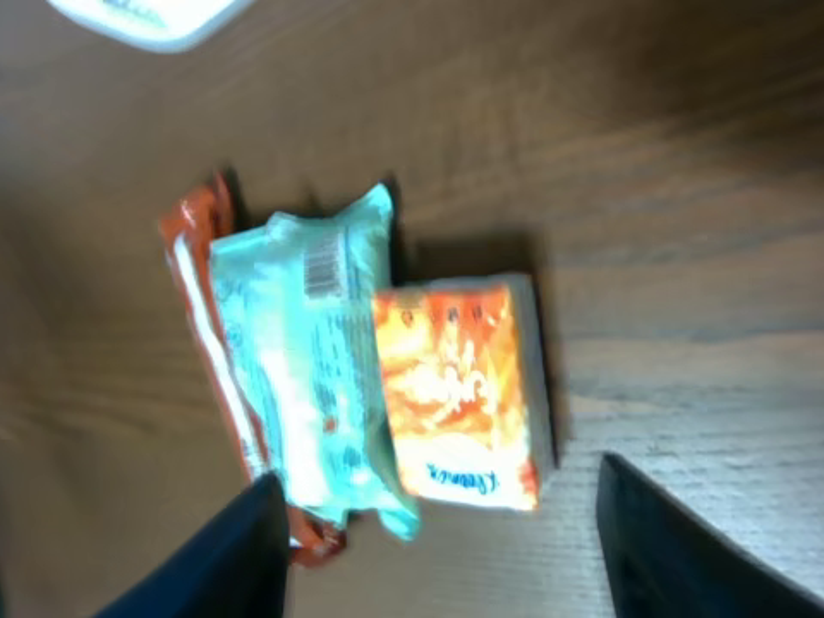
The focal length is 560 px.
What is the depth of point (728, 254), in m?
0.16
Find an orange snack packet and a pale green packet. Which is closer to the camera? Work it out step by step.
Orange snack packet: pixel (457, 327), depth ≈ 17.6 cm
Pale green packet: pixel (301, 268), depth ≈ 20.6 cm
Depths: 17.6 < 20.6
Closer to the camera: orange snack packet
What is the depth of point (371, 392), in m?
0.20
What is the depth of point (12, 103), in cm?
33.5
